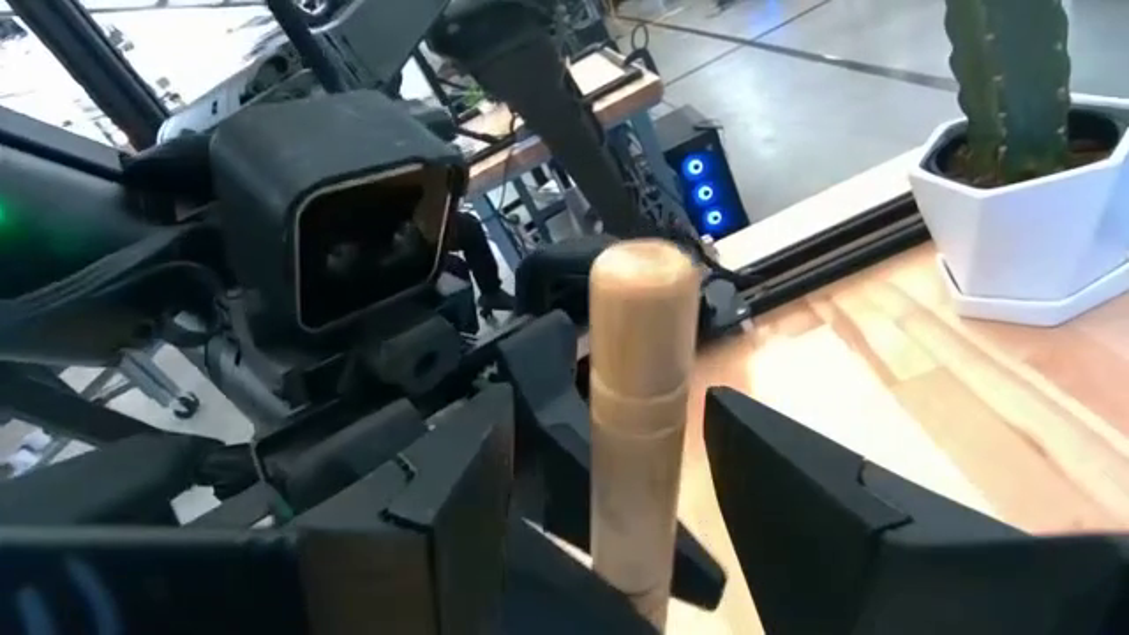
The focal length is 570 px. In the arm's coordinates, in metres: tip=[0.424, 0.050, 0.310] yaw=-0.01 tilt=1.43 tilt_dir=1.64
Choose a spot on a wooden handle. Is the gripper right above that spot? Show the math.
Wooden handle: at (644, 274)
Where the gripper would land: (689, 532)
Offset right in the image ≈ 0.017 m, ignoring height (the point only appears left of the landing spot because of the viewpoint)
Offset up in the image ≈ -0.011 m, ignoring height (the point only appears above the landing spot because of the viewpoint)
Image right, in the arm's axes = (cos(yaw), sin(yaw)) = (cos(-0.01), sin(-0.01)) = (1.000, -0.010)
Image up, in the arm's axes = (-sin(yaw), cos(yaw)) = (0.010, 1.000)
Move = offset right · image right + offset up · image up = 0.017 · (1.000, -0.010) + (-0.011) · (0.010, 1.000) = (0.017, -0.011) m
Goal = tip + move = (0.424, 0.050) + (0.017, -0.011) = (0.441, 0.039) m
Distance to move = √(0.017² + (-0.011)²) = 0.02025 m
Lined up (within 0.02 m)? 0.02025 ≥ 0.02, so no
